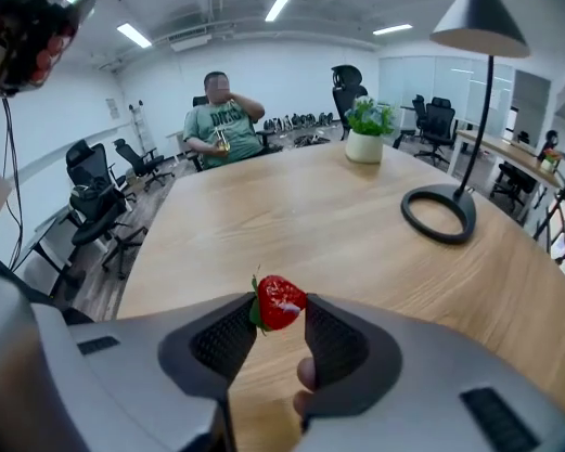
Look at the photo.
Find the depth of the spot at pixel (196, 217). Roughly 33.0 centimetres.
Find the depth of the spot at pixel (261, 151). Roughly 115.3 centimetres.
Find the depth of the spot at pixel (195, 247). Roughly 26.5 centimetres.
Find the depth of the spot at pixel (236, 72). Roughly 326.6 centimetres.
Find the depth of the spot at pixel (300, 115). Roughly 441.5 centimetres.
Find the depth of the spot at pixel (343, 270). Roughly 20.4 centimetres.
